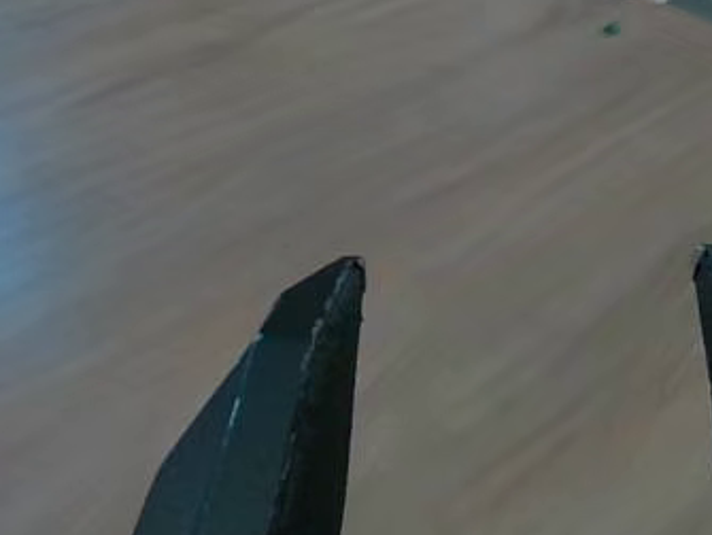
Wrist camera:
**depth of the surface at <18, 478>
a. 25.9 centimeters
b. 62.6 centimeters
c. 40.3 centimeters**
a

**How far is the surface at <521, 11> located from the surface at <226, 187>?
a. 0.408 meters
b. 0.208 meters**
b

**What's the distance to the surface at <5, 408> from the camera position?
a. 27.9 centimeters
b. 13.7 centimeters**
a

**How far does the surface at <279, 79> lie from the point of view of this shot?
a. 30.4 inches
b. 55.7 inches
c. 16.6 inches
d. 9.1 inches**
c

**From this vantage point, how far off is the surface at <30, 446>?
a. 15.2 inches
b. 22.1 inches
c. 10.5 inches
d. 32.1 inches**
c

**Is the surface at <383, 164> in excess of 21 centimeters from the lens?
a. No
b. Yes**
b

